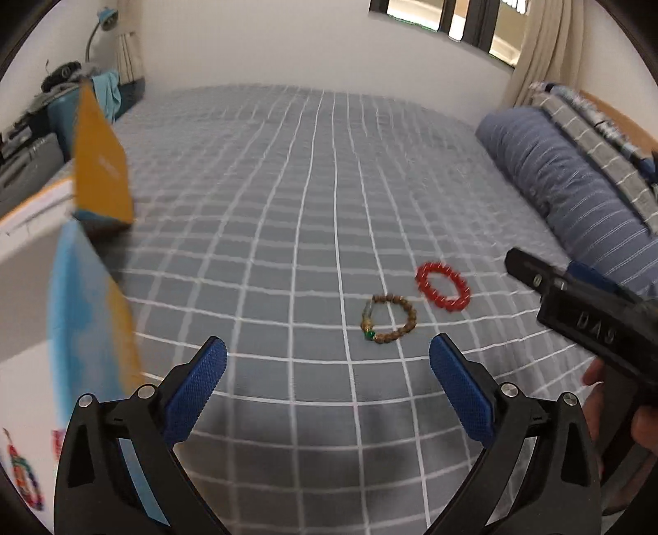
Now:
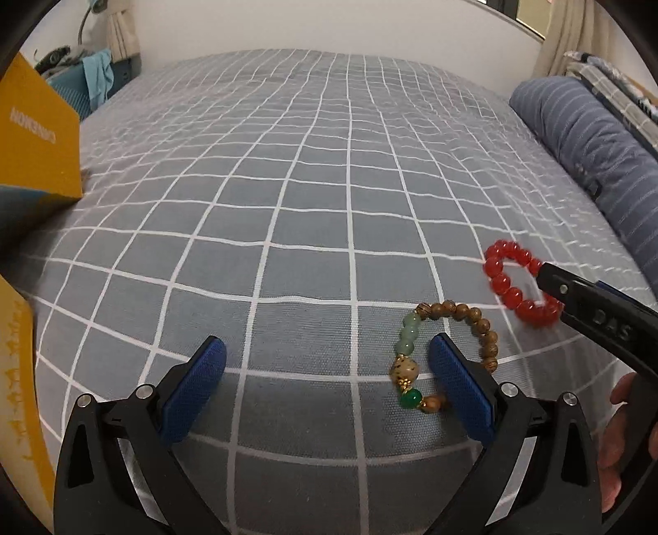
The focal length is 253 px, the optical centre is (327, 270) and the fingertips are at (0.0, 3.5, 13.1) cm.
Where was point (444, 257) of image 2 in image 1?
[390, 274]
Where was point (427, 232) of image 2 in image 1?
[381, 259]
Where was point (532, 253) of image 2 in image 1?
[452, 269]
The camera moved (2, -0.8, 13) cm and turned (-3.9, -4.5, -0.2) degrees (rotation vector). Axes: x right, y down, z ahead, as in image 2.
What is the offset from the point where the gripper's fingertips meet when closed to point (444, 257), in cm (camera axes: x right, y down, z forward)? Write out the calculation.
In image 1: (390, 274)
Lens distortion: too large to triangulate
Depth by eye ≈ 15.1 cm
Right of the camera ≈ 7.6 cm
Down from the camera ≈ -0.8 cm
From the fingertips = (right, down, depth) − fingertips = (7.6, -0.8, 15.1) − (0.0, 3.5, 13.1) = (7.6, -4.3, 2.0) cm
Would closing now pinch that exact spot? no
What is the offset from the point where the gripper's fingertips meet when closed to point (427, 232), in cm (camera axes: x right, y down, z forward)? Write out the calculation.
In image 1: (381, 259)
Lens distortion: too large to triangulate
Depth by eye ≈ 16.6 cm
Right of the camera ≈ 7.0 cm
Down from the camera ≈ -2.7 cm
From the fingertips = (right, down, depth) − fingertips = (7.0, -2.7, 16.6) − (0.0, 3.5, 13.1) = (7.0, -6.2, 3.5) cm
Would closing now pinch that exact spot? no
